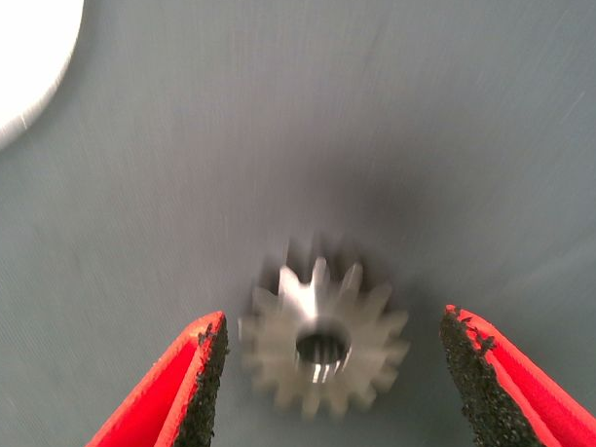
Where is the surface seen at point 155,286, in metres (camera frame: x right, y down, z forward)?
(-0.050, 0.022, 0.131)

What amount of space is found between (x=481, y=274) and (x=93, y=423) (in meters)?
0.16

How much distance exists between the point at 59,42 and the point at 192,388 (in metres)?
0.11

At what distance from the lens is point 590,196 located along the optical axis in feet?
0.38

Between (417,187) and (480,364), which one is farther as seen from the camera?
(417,187)

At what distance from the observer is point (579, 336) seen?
126mm

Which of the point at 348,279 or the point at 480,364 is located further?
the point at 348,279

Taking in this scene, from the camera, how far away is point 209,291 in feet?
0.43

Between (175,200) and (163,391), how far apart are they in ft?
0.22

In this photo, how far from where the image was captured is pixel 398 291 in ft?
0.41

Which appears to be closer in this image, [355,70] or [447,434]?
[355,70]

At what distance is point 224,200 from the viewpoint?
12.3cm

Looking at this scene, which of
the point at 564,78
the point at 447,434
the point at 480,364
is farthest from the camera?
the point at 447,434

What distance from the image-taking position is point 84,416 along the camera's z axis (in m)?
0.15

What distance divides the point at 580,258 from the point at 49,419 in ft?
0.67

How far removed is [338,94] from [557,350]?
11.5cm

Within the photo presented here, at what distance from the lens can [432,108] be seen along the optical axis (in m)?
0.11

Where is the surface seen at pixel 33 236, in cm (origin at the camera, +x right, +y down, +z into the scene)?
(-9.0, 0.4, 12.8)

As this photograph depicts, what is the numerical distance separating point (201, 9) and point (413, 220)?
92 mm

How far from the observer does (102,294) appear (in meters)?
0.13

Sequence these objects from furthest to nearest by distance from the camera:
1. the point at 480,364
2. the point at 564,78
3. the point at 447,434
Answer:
the point at 447,434 → the point at 564,78 → the point at 480,364

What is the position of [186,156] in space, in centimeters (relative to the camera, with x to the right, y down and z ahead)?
(-3.6, -2.1, 12.0)

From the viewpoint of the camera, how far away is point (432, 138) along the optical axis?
115mm
